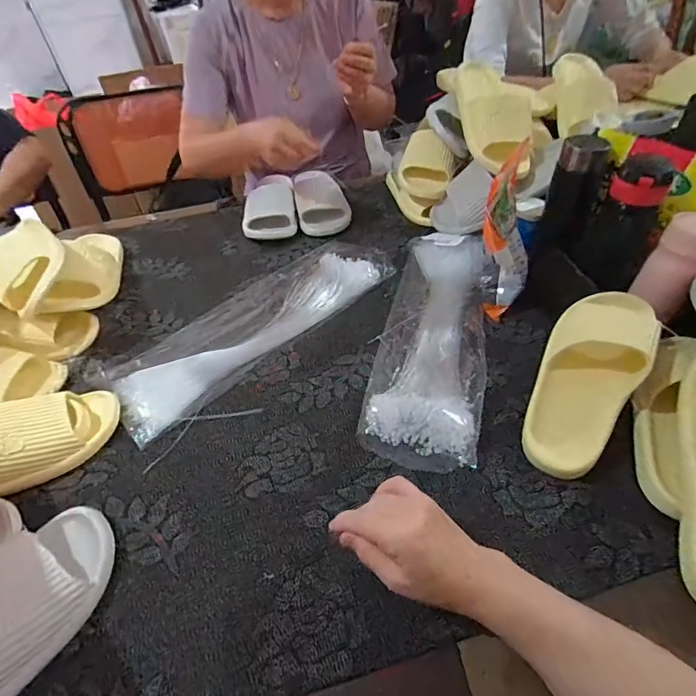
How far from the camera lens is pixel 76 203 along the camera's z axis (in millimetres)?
1411

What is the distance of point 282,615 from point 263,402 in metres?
0.252

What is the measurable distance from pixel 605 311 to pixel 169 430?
0.549 metres

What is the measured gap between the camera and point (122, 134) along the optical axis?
196.8cm

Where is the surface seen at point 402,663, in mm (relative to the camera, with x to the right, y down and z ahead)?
(46, 266, 365)

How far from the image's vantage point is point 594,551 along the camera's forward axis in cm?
40.9

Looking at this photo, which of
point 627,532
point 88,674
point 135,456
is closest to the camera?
point 88,674

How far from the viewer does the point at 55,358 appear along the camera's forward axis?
0.629 metres

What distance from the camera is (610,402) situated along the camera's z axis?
0.467 metres

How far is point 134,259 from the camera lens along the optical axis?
0.831 meters

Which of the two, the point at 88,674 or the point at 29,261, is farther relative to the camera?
the point at 29,261

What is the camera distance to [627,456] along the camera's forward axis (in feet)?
1.535

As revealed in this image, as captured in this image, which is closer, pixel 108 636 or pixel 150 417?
pixel 108 636

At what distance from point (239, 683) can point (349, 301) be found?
493mm

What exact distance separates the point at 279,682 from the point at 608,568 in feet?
1.005

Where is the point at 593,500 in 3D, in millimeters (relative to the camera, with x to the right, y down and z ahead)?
(249, 155, 439)

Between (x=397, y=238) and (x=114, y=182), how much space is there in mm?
1718

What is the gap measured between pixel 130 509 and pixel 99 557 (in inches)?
2.38

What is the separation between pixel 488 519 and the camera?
1.451ft

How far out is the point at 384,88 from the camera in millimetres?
1049

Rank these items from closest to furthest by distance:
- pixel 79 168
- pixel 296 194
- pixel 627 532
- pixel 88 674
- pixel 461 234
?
1. pixel 88 674
2. pixel 627 532
3. pixel 461 234
4. pixel 296 194
5. pixel 79 168

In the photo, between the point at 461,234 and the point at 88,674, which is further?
the point at 461,234

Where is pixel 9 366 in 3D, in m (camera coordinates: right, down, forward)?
(-0.465, 0.026, 0.596)
